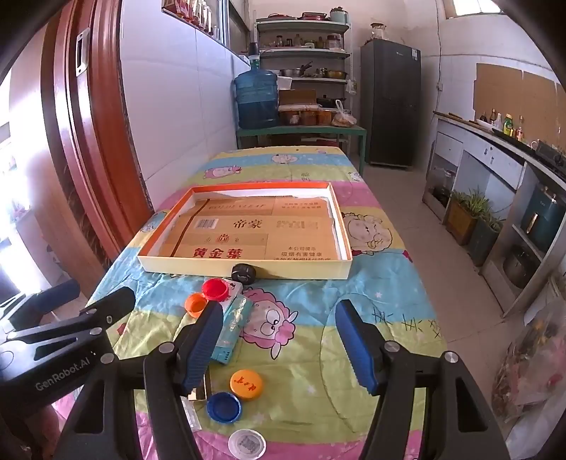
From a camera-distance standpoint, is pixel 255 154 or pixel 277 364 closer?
pixel 277 364

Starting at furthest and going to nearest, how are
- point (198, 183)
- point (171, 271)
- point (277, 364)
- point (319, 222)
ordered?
point (198, 183), point (319, 222), point (171, 271), point (277, 364)

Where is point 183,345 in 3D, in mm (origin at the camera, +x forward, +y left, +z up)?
(74, 39, -39)

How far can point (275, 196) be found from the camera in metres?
0.441

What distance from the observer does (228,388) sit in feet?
0.548

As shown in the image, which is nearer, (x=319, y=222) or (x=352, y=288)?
(x=352, y=288)

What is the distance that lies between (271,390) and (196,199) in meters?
0.412

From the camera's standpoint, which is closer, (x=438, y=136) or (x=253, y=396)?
(x=253, y=396)

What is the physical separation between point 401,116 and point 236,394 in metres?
2.550

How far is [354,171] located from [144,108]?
0.573 metres

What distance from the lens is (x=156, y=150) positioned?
432 mm

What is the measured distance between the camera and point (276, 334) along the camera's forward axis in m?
0.213

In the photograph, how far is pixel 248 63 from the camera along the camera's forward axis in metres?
1.387

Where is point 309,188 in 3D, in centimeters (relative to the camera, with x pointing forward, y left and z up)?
(42.6, -5.7, 11.8)

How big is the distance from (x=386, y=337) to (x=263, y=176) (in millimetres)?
473

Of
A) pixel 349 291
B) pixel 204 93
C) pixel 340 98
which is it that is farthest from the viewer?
pixel 340 98

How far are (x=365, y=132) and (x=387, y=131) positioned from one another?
3.548ft

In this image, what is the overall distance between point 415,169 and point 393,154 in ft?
1.191

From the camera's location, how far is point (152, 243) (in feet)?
1.006

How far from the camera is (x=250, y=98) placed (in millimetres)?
1082

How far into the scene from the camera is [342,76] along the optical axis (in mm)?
1671

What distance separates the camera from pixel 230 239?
33.3cm

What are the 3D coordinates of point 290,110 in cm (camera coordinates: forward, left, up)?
(115.4, -5.6, 84.6)
